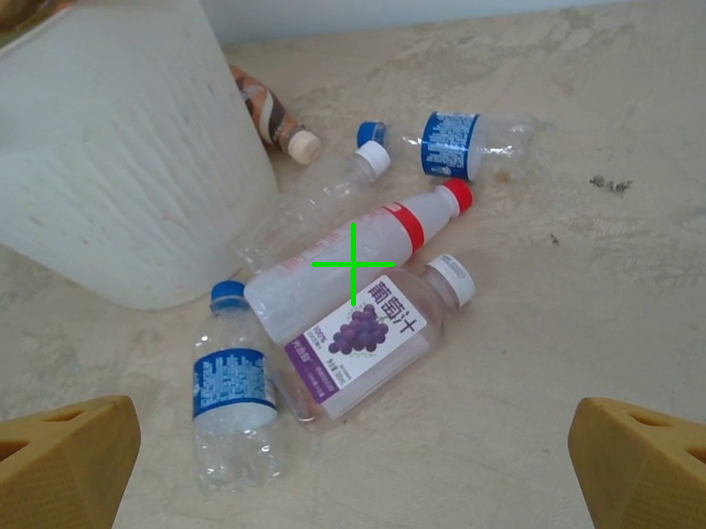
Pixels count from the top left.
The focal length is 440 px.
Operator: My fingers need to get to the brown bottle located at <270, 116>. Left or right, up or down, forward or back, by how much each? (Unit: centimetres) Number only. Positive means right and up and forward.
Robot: [-9.0, +0.4, +40.9]
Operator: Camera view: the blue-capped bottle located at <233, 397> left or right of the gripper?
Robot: left
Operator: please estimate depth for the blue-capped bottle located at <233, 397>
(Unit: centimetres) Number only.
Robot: 28.8
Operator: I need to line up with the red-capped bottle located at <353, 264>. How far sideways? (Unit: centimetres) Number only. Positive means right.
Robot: -0.1
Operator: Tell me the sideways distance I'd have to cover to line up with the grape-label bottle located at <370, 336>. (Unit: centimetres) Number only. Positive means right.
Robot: +1.1
